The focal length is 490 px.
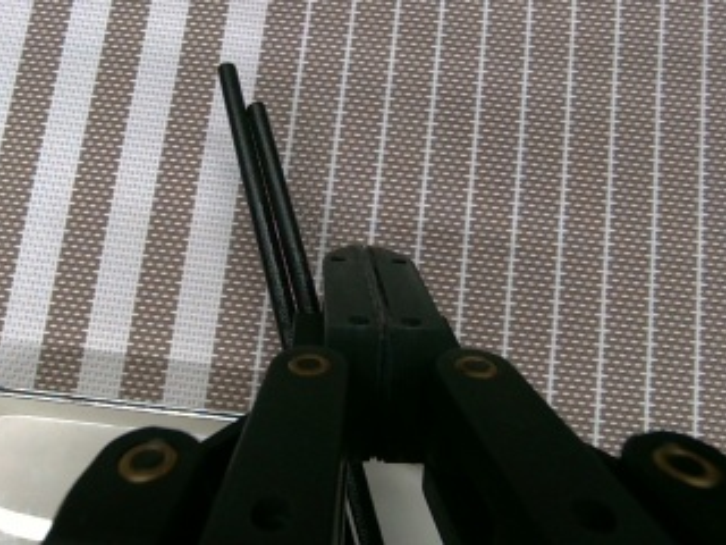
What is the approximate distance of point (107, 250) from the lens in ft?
0.418

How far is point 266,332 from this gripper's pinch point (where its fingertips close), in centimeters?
3.1

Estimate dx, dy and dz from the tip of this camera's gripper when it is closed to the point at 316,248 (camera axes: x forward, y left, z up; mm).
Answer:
(20, 12, 13)

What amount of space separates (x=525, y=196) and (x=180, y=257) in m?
0.095

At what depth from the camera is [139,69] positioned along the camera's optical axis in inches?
5.31

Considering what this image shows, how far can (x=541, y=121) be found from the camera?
0.467ft

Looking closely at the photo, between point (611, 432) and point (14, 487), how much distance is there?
0.153 meters

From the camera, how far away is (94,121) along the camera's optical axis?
0.132 metres

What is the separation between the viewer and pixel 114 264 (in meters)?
0.127

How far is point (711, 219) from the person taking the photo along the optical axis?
0.468 feet

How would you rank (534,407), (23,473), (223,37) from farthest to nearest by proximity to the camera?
(223,37), (23,473), (534,407)

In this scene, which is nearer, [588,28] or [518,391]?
[518,391]

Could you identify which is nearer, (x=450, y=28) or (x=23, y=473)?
(x=23, y=473)

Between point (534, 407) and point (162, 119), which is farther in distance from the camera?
point (162, 119)

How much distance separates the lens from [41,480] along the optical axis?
0.117 metres

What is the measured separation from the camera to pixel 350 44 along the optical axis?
14.1 centimetres

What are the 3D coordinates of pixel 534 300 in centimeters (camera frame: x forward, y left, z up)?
(13.5, -4.5, -0.8)

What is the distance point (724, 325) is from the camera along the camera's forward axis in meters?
0.139

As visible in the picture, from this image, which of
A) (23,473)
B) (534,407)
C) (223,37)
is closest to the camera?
(534,407)

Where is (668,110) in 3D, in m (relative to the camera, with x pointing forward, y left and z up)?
(0.146, -0.086, 0.046)

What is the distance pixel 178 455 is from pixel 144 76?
11.7 cm

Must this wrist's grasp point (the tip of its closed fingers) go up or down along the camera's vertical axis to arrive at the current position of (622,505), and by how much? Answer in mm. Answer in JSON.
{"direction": "down", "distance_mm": 17}

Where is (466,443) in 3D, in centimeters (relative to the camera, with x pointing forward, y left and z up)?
(6.4, -1.3, -2.2)

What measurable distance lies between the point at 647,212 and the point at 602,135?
25 millimetres

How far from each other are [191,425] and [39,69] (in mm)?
109

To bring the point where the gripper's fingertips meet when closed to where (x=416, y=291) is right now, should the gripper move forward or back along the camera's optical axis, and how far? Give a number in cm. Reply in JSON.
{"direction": "back", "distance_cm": 2.3}

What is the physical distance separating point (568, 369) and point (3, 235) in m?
0.156
